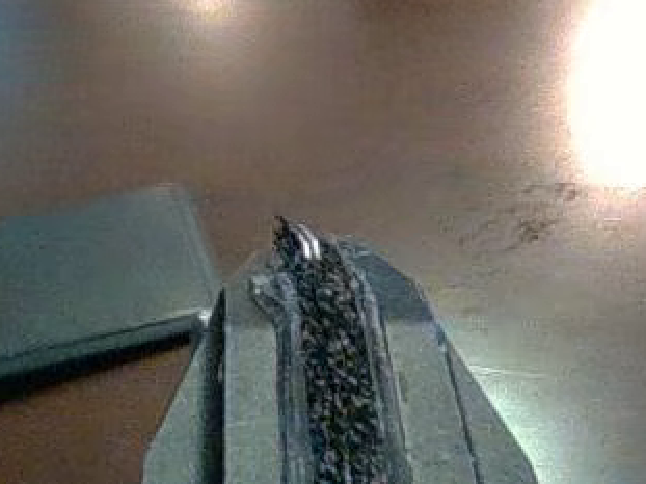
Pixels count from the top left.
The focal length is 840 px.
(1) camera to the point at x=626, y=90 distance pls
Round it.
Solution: 32 cm
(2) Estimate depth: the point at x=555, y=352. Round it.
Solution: 24 cm
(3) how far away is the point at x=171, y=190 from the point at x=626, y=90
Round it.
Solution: 17 cm
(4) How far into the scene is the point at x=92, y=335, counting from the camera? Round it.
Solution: 24 cm
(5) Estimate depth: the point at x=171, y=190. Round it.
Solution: 29 cm
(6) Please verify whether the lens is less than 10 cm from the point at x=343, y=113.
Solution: no
